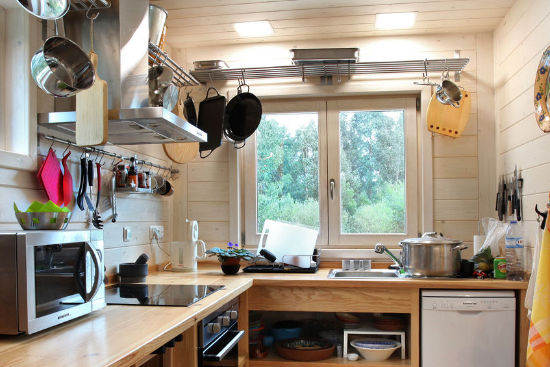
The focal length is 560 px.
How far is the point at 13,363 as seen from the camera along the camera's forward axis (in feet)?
3.71

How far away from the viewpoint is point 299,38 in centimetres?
376

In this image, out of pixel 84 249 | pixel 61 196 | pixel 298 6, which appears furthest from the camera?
pixel 298 6

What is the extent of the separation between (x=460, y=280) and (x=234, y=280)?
117 cm

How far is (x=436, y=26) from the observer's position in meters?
3.60

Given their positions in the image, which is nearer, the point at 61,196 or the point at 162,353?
the point at 162,353

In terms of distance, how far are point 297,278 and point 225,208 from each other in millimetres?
935

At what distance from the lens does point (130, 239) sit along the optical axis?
2.93m

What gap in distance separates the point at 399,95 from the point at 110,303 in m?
2.47

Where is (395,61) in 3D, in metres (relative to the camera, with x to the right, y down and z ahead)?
(0.73, -0.74, 3.63)

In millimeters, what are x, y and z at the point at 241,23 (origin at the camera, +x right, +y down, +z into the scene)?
(-210, -939, 3434)

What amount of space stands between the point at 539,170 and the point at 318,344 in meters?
1.43

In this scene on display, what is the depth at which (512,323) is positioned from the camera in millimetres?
2872

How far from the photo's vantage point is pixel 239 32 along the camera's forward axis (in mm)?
3589

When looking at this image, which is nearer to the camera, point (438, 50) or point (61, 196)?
point (61, 196)

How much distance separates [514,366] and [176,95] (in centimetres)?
224

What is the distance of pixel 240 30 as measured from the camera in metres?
3.56

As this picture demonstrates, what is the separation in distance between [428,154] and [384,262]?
0.73 m

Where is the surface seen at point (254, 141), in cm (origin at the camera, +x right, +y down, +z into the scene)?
(-14, -28, 384)

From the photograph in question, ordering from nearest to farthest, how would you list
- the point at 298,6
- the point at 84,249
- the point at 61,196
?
the point at 84,249 < the point at 61,196 < the point at 298,6

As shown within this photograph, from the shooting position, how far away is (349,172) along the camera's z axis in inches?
149

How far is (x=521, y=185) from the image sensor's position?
308cm

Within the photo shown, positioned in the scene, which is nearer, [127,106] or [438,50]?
[127,106]
